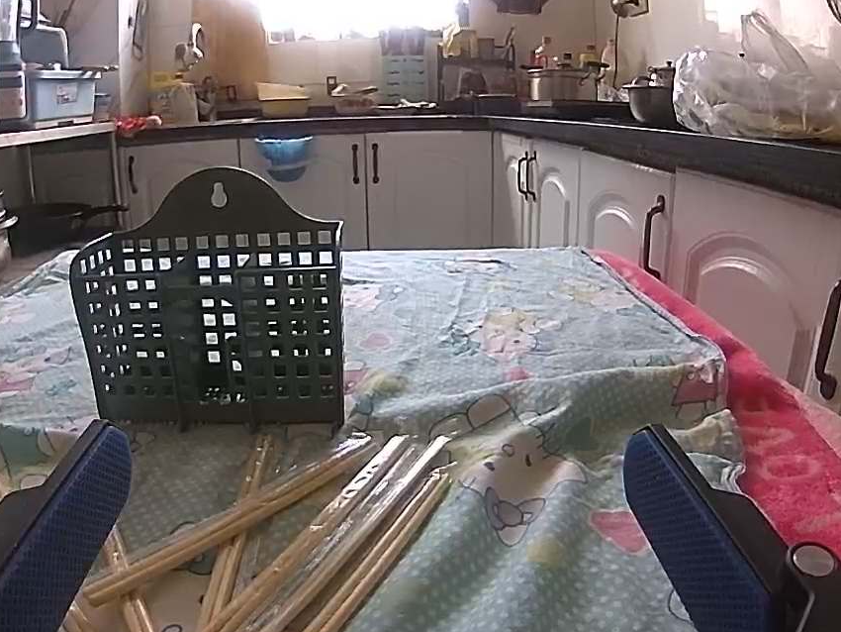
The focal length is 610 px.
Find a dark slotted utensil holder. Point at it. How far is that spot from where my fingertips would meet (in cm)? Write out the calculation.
Where the fingertips would meet: pixel (384, 429), depth ≈ 12.9 cm
Dark slotted utensil holder: pixel (211, 310), depth ≈ 37.3 cm
Ahead = object depth - fingertip depth = 37.3 - 12.9 = 24.4 cm
Right of the fingertips ≈ -10.7 cm
Down from the fingertips ≈ -0.6 cm
Total distance = sqrt(ahead^2 + right^2 + down^2) = sqrt(24.4^2 + (-10.7)^2 + (-0.6)^2) = 26.6 cm
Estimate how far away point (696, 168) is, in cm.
65.9
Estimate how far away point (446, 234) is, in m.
1.997
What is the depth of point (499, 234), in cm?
193.6
